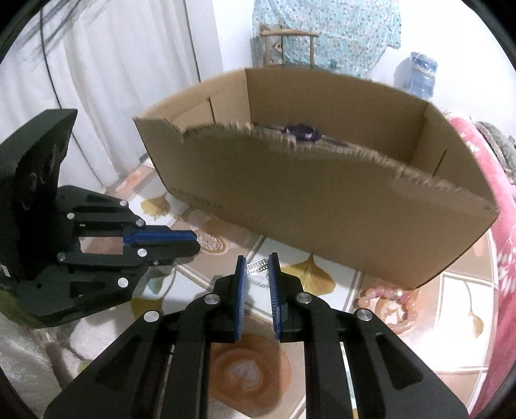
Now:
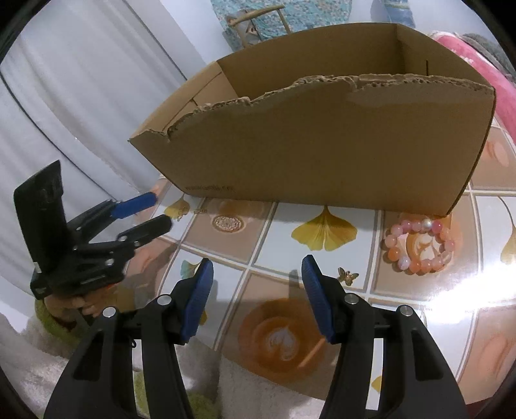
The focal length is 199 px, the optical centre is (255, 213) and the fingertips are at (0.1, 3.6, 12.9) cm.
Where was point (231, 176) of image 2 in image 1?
[229, 197]
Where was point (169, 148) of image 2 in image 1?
[177, 146]
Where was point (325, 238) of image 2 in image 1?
[305, 285]
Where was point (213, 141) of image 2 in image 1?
[231, 159]
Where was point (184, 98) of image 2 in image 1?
[202, 95]
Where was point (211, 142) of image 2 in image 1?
[228, 160]
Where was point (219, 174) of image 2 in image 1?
[218, 190]
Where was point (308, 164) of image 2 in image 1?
[317, 216]
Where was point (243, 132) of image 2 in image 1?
[271, 165]
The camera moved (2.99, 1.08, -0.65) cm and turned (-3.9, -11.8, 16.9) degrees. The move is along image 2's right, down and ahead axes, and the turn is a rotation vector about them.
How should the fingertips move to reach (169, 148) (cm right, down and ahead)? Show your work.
Same point in image 1: (177, 146)
Lens distortion: large, but it has little effect on this depth
Without the rotation = (177, 146) rotated by (3.9, 11.8, -16.9) degrees = (203, 155)
Disparity in x = 203 - 169 = 34 px
Pixels from centre = 203 - 255 = -52 px
Depth = (focal length · move right - pixels from centre · move ahead) / disparity = (199 · 2.99 - (-52) · (-0.65)) / 34 = (595.01 - 33.8) / 34 = 561.21 / 34 = 16.5 cm
Right of the camera ≈ -8.0 cm
Down from the camera ≈ -6.0 cm
From the fingertips = (right, down, depth) - fingertips = (-8.0, -6.0, 16.5) - (0.1, 3.6, 12.9) = (-8.1, -9.6, 3.6) cm
If I closed now, would that point be between the fingertips? no
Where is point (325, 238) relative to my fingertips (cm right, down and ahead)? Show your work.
Same point in image 1: (305, 285)
Lens distortion: small
Without the rotation = (305, 285) rotated by (3.9, 11.8, -16.9) degrees = (368, 251)
Disparity in x = 368 - 325 = 43 px
Pixels from centre = 368 - 255 = 113 px
Depth = (focal length · move right - pixels from centre · move ahead) / disparity = (199 · 2.99 - 113 · (-0.65)) / 43 = (595.01 - (-73.45)) / 43 = 668.46 / 43 = 15.5 cm
Right of the camera ≈ 5.8 cm
Down from the camera ≈ 2.1 cm
From the fingertips = (right, down, depth) - fingertips = (5.8, 2.1, 15.5) - (0.1, 3.6, 12.9) = (5.7, -1.5, 2.6) cm
If I closed now, would that point be between the fingertips? no
